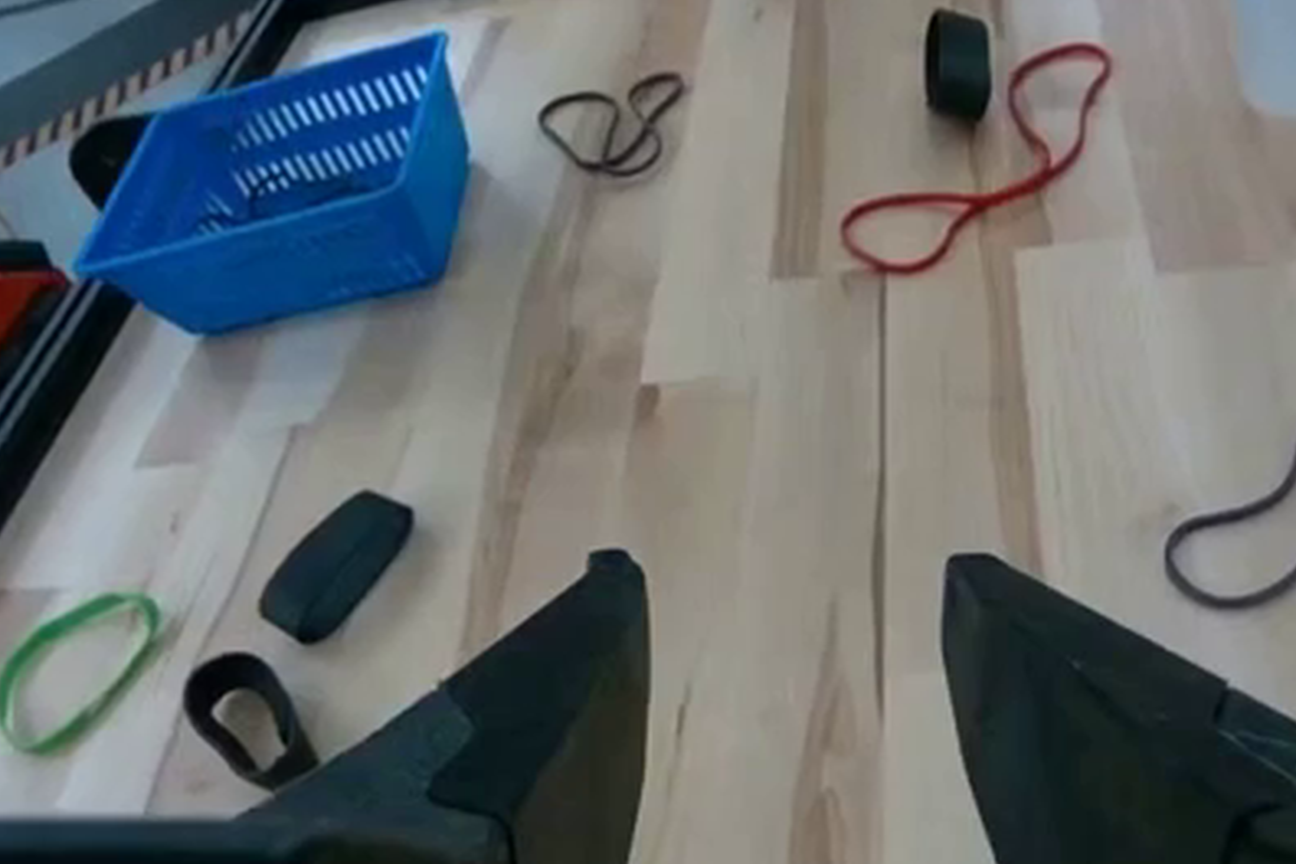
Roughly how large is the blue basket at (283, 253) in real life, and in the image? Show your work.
Actual span ≈ 16.2 cm
Edge pixels: (86, 244), (467, 149)
Span in pixels = √((467 − 86)² + (244 − 149)²) = 393 px
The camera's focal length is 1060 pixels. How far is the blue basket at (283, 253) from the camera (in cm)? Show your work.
Depth = focal length × actual span / span in pixels = 1060 × 16.2 / 393 = 43.7 cm
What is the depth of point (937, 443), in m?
0.325
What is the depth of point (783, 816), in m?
0.269
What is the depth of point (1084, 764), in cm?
7.5
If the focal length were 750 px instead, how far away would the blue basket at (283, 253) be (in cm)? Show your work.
Depth = focal length × actual span / span in pixels = 750 × 16.2 / 393 = 30.9 cm
